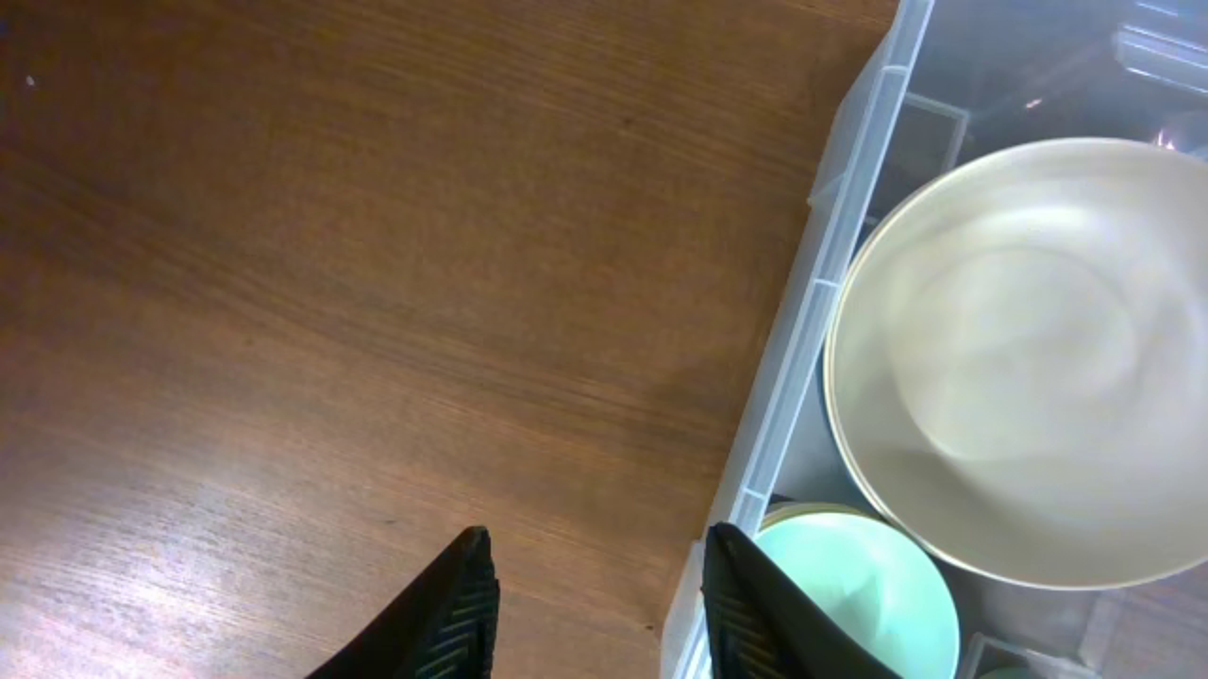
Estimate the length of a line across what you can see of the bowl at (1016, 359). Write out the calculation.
Actual size ≈ 19.9 cm
Edge pixels: (1015, 148), (1015, 581)
Size in the image = 581 - 148 = 433 px
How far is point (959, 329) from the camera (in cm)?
33.0
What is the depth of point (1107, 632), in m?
0.35
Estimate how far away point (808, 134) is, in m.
0.35
